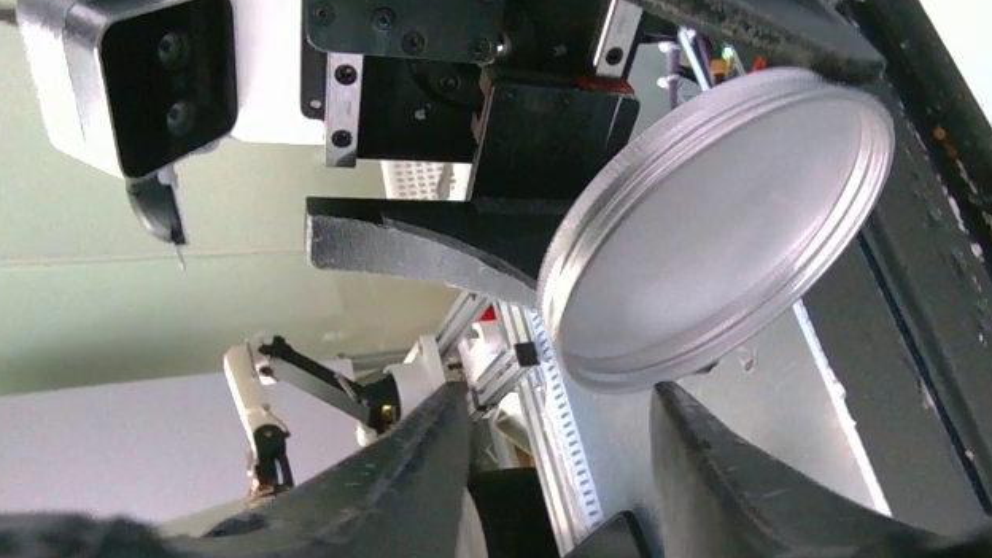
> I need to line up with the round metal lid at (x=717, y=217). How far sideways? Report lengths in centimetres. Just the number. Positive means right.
3.5
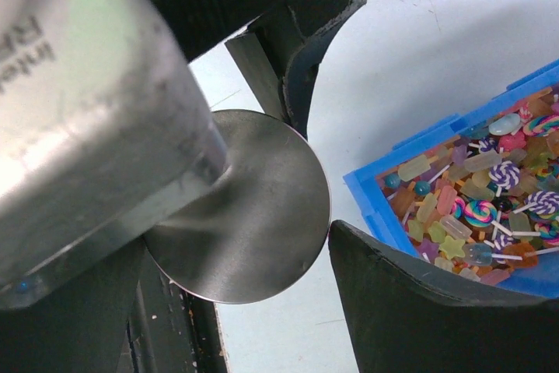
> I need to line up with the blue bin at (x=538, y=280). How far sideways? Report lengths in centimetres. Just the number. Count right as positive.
23.6
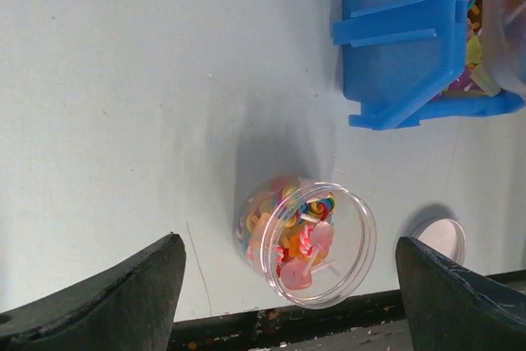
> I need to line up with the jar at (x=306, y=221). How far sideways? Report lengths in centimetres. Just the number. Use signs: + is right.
1.2
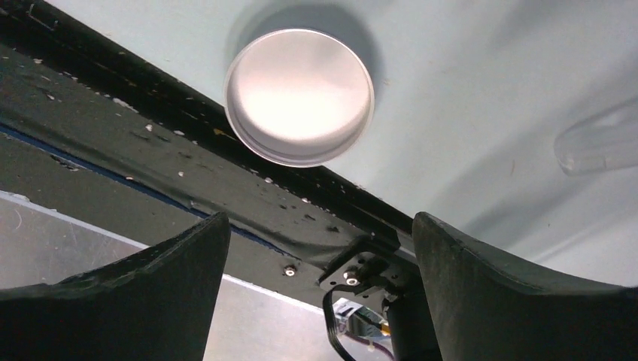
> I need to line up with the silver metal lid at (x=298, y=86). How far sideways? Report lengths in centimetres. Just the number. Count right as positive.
-1.3
